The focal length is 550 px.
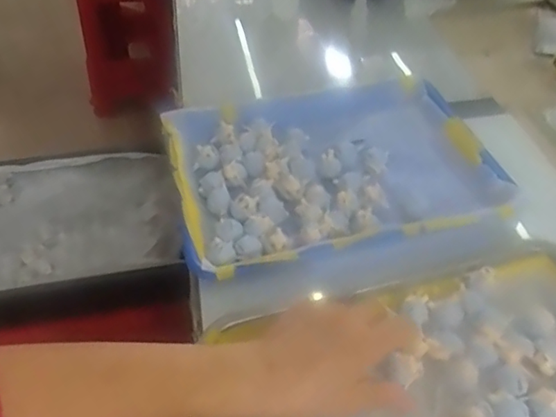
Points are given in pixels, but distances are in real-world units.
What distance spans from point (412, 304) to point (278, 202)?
173mm

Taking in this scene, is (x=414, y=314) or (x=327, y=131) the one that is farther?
(x=327, y=131)

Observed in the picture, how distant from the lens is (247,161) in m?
0.598

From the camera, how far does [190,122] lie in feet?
2.096

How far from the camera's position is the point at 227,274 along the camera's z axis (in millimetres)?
480

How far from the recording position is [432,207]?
55.0cm

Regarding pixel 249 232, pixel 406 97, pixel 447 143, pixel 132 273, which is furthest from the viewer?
pixel 132 273

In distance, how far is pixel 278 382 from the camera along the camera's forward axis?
0.354m

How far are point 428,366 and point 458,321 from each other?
0.053 metres

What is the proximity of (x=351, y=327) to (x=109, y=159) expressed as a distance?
2.444 feet

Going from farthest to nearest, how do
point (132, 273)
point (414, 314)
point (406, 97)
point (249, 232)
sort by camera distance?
1. point (132, 273)
2. point (406, 97)
3. point (249, 232)
4. point (414, 314)

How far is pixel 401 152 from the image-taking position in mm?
613

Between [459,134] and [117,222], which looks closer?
[459,134]

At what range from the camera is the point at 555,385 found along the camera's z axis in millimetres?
416

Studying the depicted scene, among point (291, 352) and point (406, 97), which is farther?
point (406, 97)

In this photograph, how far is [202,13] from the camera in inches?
55.25

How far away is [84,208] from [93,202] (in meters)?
0.024

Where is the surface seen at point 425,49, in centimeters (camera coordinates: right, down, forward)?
(21.5, -23.2, 80.3)

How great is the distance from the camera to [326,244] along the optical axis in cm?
49.9

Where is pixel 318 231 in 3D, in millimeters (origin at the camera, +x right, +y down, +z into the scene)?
(38, 22, 512)

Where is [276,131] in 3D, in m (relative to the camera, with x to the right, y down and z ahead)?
(-0.002, -0.088, 0.631)

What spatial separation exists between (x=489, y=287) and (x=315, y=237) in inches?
6.25

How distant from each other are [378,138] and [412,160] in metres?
0.052
